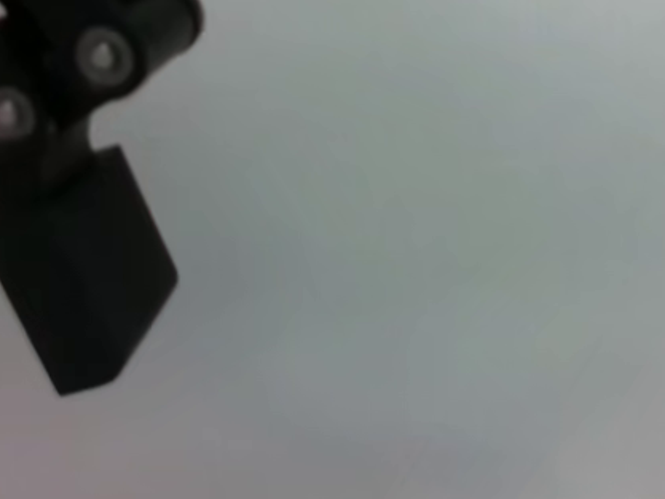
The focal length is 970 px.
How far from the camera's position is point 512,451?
0.692 feet

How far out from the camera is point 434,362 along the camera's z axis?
216 millimetres

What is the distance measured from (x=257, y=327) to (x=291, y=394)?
0.017 metres

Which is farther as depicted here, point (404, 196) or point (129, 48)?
point (404, 196)

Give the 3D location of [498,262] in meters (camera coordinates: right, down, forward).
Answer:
(0.038, 0.003, 0.221)

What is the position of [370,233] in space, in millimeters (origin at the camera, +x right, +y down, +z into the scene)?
(9, -4, 224)

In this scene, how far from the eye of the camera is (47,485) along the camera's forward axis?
21.2cm

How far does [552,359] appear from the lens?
21.6 centimetres

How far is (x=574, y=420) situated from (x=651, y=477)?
0.063 ft

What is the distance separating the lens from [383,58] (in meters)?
0.236

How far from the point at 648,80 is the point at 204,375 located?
0.125m

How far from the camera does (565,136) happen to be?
9.01 inches

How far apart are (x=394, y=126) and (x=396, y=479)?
3.20 inches

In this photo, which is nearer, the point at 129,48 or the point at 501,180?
the point at 129,48

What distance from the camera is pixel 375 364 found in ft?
0.711

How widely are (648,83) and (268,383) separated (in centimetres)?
11.4

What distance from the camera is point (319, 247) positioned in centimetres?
22.4

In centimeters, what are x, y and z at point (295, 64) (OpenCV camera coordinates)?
(-0.9, -4.5, 23.6)

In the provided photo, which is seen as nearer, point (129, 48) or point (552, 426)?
point (129, 48)

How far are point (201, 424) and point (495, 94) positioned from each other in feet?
0.338

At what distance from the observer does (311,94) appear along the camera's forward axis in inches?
9.20
